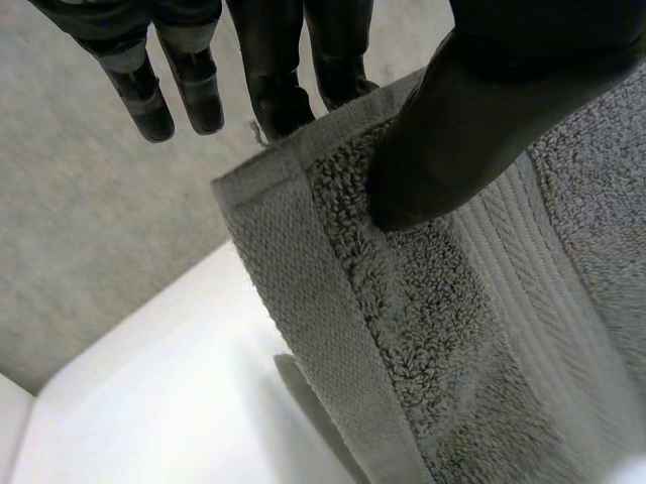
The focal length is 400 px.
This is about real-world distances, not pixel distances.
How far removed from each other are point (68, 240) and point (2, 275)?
3.62 inches

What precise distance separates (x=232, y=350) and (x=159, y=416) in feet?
0.290

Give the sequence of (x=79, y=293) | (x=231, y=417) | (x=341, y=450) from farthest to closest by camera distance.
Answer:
1. (x=79, y=293)
2. (x=231, y=417)
3. (x=341, y=450)

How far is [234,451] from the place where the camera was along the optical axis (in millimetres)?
290

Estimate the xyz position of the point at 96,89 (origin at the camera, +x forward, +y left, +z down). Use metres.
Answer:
(0.533, 0.309, -0.212)

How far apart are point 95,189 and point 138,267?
132 millimetres

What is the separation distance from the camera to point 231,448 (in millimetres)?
294

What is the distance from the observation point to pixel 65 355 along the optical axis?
1.954 feet

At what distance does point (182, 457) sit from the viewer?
31.4 cm

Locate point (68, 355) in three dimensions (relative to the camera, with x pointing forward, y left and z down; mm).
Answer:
(597, 389, 168)

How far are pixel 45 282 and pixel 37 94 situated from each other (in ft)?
0.843

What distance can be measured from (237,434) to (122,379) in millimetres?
237

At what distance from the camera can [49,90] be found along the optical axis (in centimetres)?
51.1

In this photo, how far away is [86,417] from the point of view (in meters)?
0.441

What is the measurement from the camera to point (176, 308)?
54.9cm

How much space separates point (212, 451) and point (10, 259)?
1.438ft

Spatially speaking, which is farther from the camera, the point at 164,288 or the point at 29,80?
the point at 164,288

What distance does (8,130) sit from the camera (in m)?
0.502

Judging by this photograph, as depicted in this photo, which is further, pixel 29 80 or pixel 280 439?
pixel 29 80

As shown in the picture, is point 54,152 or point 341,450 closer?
point 341,450

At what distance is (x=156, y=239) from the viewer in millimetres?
616

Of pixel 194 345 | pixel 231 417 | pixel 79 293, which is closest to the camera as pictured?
pixel 231 417

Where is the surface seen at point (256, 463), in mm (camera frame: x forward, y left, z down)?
(272, 46, 151)
